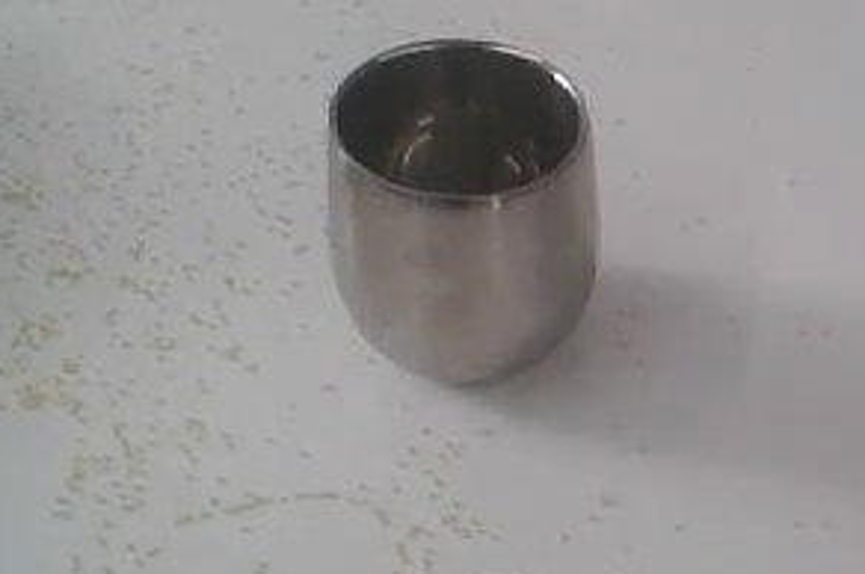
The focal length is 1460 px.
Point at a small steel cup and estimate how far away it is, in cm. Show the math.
Position in the image: (451, 297)
Opposite edges: (463, 42), (463, 383)
Span in the image = 383 - 42 = 341 px
Real span ≈ 9.4 cm
Distance = focal length * real span / span in the image = 1460 * 9.4 / 341 = 40.2 cm
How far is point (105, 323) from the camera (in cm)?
43.0
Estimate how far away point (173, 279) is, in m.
0.444
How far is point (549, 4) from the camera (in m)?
0.549
